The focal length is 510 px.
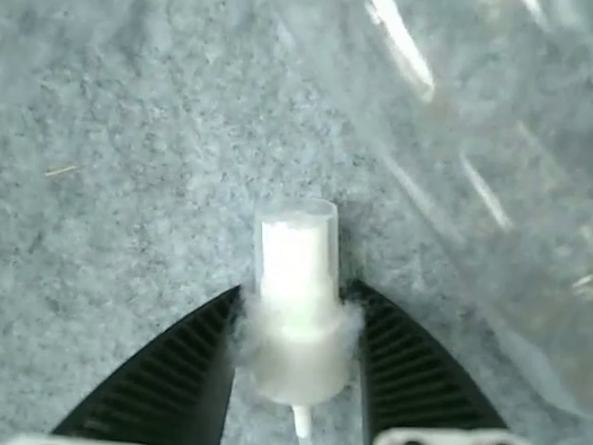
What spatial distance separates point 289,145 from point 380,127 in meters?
0.019

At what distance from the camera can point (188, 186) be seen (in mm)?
116

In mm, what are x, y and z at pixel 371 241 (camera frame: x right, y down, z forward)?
(17, 4, 116)

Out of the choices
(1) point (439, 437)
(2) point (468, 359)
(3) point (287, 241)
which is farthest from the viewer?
(2) point (468, 359)

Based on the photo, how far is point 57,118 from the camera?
114 mm

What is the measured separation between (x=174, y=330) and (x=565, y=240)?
8.4cm

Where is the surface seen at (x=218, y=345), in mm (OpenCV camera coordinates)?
(-16, 26, 107)

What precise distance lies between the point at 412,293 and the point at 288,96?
53mm

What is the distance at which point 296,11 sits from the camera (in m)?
0.099

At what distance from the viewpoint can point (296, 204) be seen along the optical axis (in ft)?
0.370

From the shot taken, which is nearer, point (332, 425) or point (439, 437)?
point (439, 437)

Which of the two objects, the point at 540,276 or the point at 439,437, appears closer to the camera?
the point at 439,437

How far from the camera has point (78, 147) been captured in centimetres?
11.6

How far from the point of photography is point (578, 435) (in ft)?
0.423

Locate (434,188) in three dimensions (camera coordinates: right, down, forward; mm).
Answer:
(29, -7, 109)

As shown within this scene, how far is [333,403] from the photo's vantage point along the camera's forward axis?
0.136 m

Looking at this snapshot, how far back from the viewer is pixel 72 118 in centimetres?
11.3

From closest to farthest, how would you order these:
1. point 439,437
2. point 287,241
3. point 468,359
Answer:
point 439,437 → point 287,241 → point 468,359

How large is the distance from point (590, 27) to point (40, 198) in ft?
0.401

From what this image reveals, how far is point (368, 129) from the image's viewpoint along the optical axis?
10.6cm

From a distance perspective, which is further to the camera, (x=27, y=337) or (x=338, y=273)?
(x=27, y=337)

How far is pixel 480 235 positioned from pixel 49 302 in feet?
0.361

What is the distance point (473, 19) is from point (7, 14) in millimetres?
95
